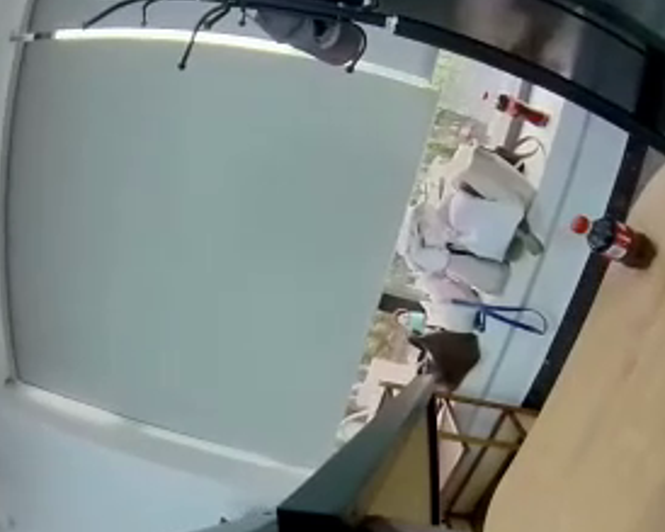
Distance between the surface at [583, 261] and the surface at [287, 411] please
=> Best guess: 137.3 centimetres.
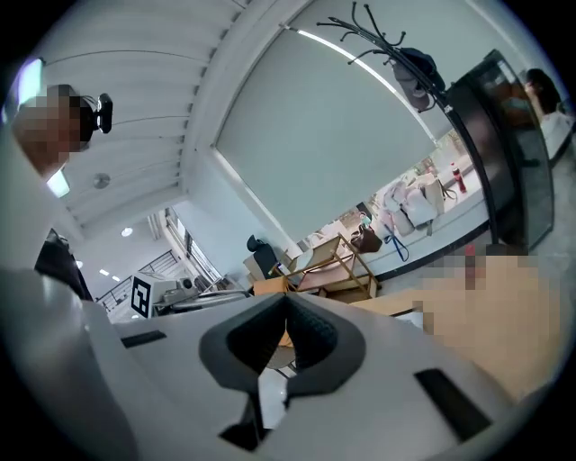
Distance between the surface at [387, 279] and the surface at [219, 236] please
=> Best guess: 250.8 centimetres.
